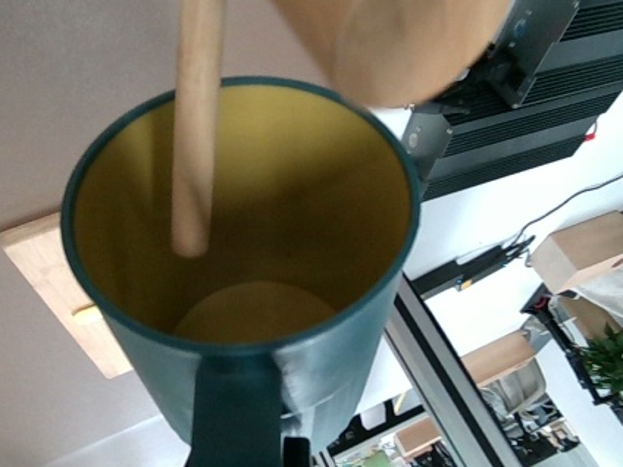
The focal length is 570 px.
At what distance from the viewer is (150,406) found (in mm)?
905

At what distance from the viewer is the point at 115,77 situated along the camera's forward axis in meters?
0.40

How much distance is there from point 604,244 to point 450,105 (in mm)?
788

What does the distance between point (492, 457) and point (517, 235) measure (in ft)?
1.98

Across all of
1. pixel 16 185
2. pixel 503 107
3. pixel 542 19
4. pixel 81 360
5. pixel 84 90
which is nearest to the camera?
pixel 84 90

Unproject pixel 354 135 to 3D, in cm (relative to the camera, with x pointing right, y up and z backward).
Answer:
(1.1, 2.4, -14.5)

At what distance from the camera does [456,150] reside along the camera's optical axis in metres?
0.59

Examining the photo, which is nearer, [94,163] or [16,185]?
[94,163]

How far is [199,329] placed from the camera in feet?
0.64

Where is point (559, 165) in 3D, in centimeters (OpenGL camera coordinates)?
(38.0, 10.4, -90.0)

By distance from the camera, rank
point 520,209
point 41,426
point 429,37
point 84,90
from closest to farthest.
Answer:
point 429,37, point 84,90, point 41,426, point 520,209

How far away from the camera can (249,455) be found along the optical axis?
10.9 cm

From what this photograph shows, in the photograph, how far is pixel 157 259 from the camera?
0.554 feet

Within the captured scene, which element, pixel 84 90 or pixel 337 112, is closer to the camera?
pixel 337 112

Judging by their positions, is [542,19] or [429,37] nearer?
[429,37]

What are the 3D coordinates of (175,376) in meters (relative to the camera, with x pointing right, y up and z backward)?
(-0.029, -0.030, -0.118)

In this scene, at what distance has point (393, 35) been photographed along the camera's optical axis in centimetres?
7.8

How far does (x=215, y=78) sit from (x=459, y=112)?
0.48m

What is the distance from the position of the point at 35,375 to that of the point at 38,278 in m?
0.22

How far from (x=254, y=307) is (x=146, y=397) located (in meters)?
0.75

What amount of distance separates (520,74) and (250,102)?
487 mm

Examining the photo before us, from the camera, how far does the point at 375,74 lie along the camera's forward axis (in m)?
0.08

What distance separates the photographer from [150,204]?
0.515 feet
